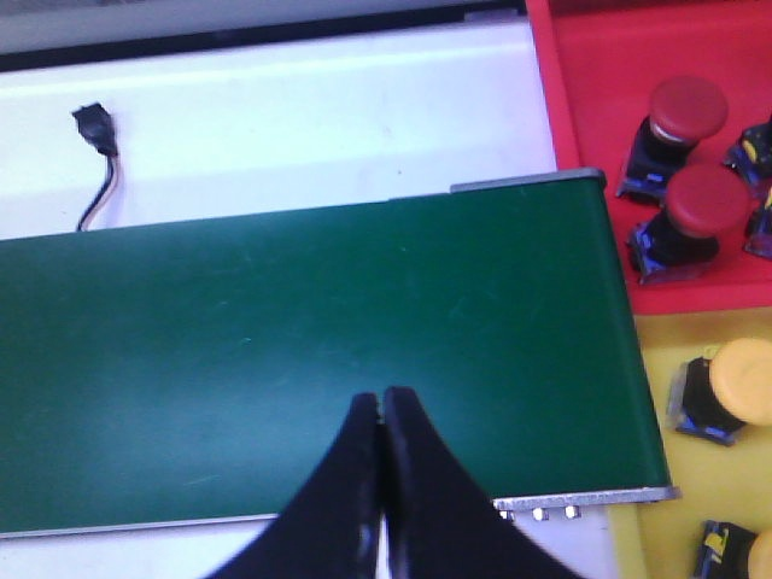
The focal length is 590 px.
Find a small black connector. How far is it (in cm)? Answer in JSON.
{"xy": [94, 121], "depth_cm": 41.6}
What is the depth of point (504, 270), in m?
0.290
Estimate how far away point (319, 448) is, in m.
0.267
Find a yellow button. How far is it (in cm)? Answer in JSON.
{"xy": [741, 364], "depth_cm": 25.7}
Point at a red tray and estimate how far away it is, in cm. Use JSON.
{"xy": [604, 51], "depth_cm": 41.4}
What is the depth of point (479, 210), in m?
0.301
